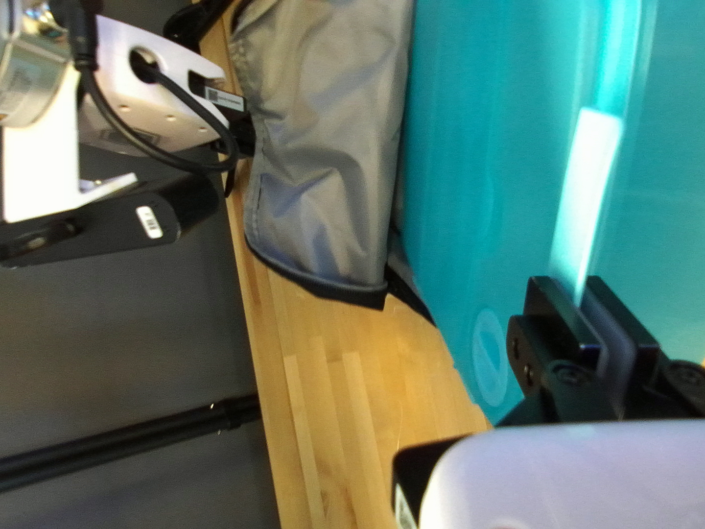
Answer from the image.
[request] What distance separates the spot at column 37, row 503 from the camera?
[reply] Close to 62.6 cm.
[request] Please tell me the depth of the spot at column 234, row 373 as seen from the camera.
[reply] I'd say 83.7 cm.
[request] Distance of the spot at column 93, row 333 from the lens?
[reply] That's 71.6 cm.
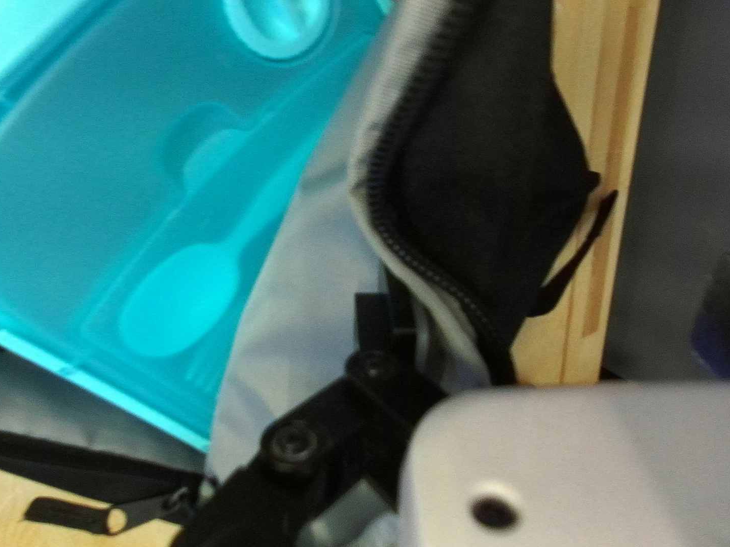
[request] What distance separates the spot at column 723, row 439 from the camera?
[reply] Close to 7.9 cm.
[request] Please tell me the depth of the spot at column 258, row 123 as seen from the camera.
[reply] I'd say 20.3 cm.
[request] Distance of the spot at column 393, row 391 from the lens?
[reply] That's 10.6 cm.
